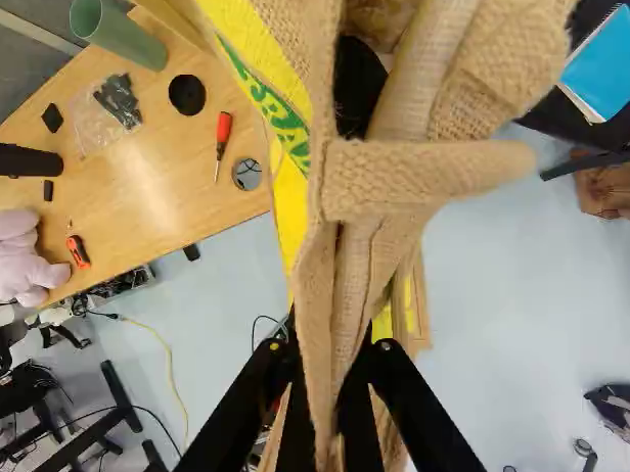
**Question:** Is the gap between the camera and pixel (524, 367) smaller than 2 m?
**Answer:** yes

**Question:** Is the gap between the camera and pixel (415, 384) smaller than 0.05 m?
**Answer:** no

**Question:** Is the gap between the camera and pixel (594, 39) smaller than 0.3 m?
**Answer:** no

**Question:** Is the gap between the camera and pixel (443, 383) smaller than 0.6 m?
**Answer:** no

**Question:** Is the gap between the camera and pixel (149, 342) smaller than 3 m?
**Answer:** yes

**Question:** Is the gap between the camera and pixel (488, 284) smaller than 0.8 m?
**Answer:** no

